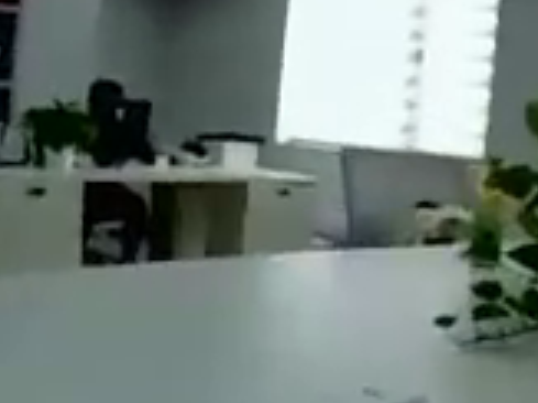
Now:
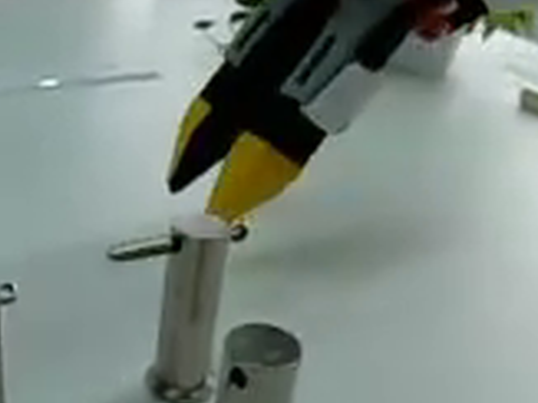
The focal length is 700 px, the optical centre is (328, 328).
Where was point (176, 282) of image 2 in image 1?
out of view
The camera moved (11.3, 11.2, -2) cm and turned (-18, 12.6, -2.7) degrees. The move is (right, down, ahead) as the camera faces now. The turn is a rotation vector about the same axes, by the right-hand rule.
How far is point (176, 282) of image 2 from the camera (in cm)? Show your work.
Match in image 1: out of view, so can't triangulate
Depth by eye ~ 22.2 cm
